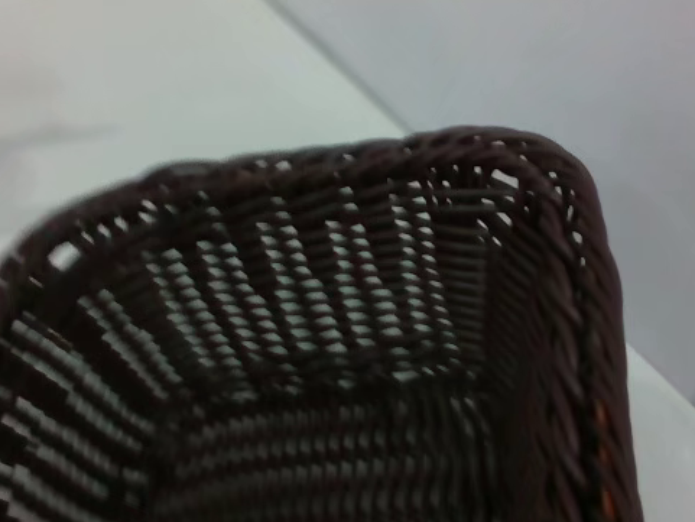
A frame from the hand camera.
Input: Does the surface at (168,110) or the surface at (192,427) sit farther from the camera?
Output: surface at (168,110)
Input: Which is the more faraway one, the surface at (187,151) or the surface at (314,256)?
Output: surface at (187,151)
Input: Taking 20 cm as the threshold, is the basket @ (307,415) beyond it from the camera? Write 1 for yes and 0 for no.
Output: 1
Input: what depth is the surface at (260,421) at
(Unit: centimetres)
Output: 39.3
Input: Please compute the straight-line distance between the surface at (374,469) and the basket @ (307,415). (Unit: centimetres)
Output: 4.2
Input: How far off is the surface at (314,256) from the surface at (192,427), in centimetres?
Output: 9.9
